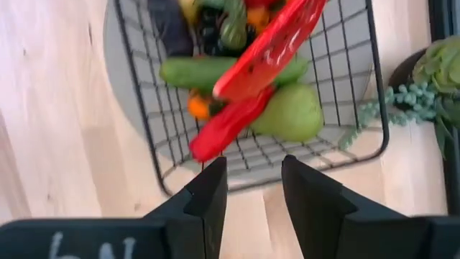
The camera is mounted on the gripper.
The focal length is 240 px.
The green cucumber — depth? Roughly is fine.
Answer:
I'd estimate 255 millimeters.
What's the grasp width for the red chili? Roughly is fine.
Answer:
Best guess: 33 millimeters.
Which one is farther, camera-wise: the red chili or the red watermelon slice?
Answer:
the red chili
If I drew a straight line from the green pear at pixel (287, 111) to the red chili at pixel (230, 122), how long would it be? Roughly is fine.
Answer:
Roughly 67 millimeters.
